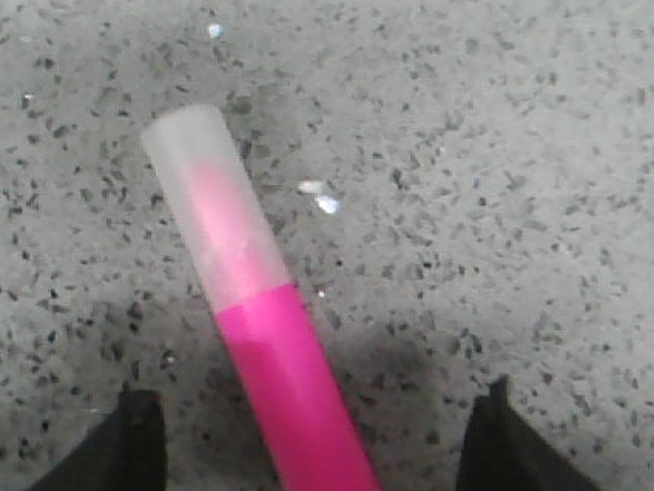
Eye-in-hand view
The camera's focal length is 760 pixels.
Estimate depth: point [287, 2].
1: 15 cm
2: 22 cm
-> 1
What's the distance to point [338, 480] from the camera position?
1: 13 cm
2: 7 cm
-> 1
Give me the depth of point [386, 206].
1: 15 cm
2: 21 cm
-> 1
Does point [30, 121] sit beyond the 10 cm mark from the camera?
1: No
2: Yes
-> 2
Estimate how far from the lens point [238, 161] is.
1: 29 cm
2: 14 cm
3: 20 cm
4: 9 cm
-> 2
